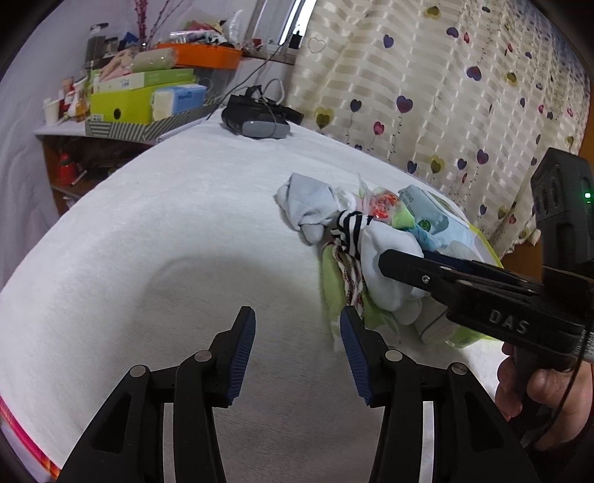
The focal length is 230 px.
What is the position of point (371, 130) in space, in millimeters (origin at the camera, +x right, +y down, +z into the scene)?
(256, -414, 674)

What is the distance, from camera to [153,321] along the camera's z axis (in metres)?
0.131

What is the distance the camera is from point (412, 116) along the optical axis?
0.613m

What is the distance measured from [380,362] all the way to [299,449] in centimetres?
8.9

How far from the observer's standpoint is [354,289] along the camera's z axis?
6.46 inches

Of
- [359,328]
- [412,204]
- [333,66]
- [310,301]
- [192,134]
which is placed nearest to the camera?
[359,328]

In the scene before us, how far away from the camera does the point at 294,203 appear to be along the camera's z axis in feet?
0.753

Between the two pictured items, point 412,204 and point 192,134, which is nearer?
point 412,204

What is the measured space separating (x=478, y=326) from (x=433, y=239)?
0.199 m

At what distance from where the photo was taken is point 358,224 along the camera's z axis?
0.185 m

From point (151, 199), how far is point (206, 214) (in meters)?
0.071

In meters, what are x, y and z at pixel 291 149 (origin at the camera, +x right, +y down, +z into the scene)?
(-0.011, -0.205, 0.422)

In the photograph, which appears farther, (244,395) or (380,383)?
(244,395)

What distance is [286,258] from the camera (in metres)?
0.212

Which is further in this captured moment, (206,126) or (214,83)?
(214,83)

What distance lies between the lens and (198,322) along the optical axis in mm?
144

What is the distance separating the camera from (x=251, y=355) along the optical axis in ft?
0.461

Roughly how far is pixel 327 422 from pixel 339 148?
1.813 ft

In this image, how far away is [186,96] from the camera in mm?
369

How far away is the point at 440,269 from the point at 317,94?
68.3cm

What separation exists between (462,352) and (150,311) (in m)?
0.302

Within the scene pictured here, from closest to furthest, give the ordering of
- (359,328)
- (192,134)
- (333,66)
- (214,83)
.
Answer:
1. (359,328)
2. (192,134)
3. (333,66)
4. (214,83)

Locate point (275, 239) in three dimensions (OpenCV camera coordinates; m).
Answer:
(-0.021, -0.013, 0.227)
